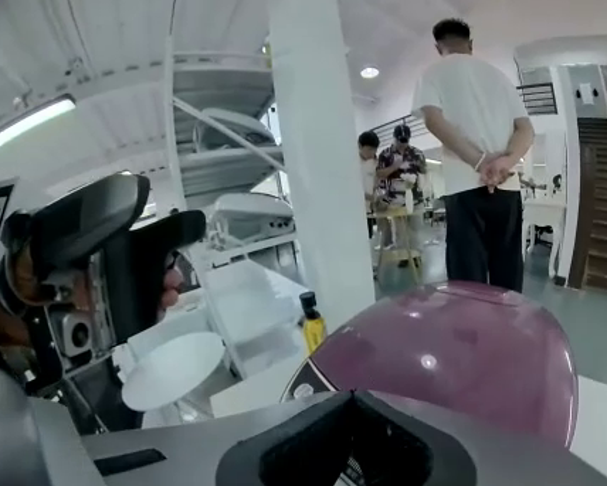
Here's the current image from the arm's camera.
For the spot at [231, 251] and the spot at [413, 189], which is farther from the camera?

spot at [413, 189]

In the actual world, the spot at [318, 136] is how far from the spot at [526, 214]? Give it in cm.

223

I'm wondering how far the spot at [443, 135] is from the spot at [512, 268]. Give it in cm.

64

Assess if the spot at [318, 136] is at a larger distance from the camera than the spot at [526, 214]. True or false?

false

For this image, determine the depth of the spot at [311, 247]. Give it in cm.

91

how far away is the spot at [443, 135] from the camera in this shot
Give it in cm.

69

